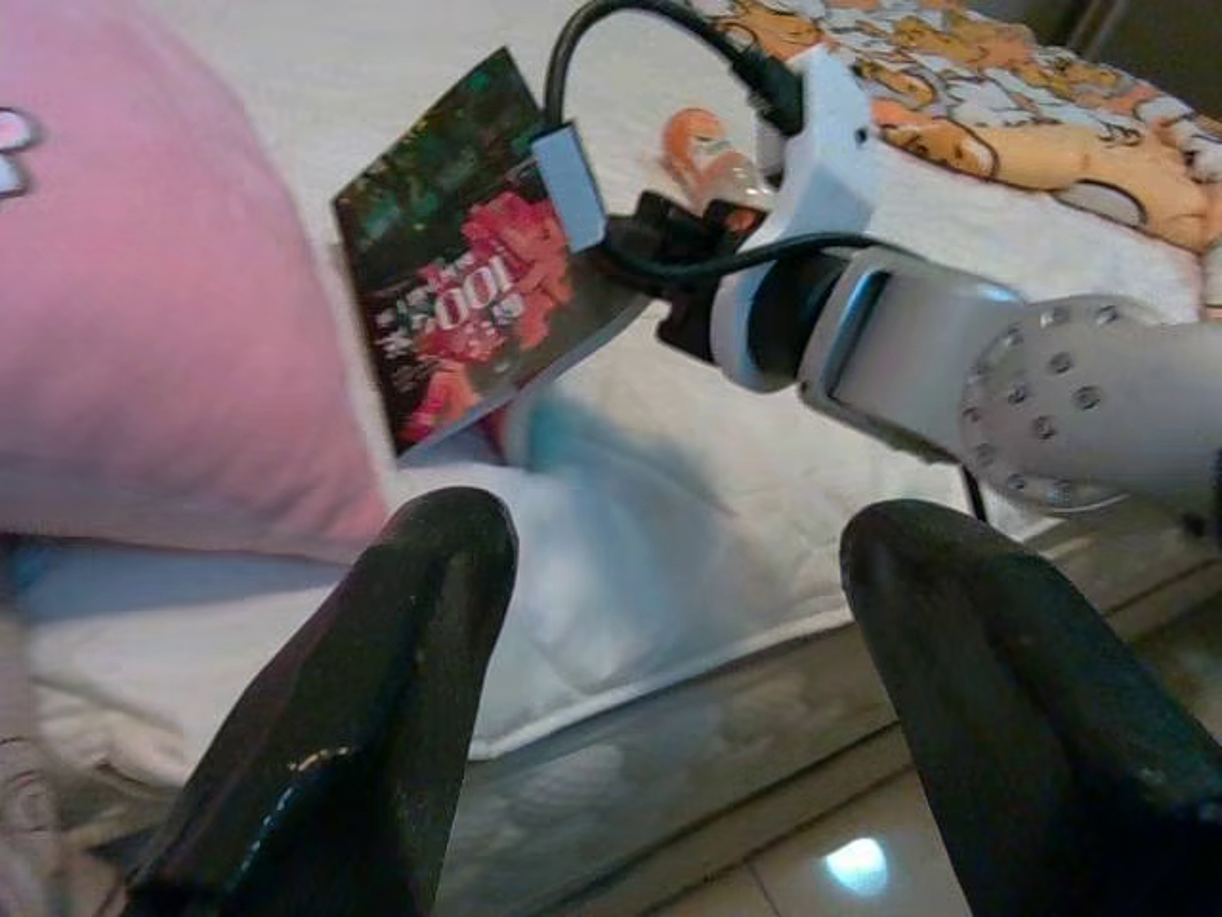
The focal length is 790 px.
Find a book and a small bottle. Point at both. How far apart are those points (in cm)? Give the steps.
Book: pixel (478, 304), depth ≈ 35.9 cm
Small bottle: pixel (701, 157), depth ≈ 68.2 cm
Difference in the image plane ≈ 23.6 cm
Depth difference = 68.2 - 35.9 = 32.3 cm
Straight-line distance = √(difference in the image plane² + depth difference²) = √(23.6² + 32.3²) = 40.0 cm
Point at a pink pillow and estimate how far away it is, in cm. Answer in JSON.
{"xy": [176, 411], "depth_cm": 24.4}
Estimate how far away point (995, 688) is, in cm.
6.9
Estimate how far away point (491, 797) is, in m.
0.378
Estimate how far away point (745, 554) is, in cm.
43.1
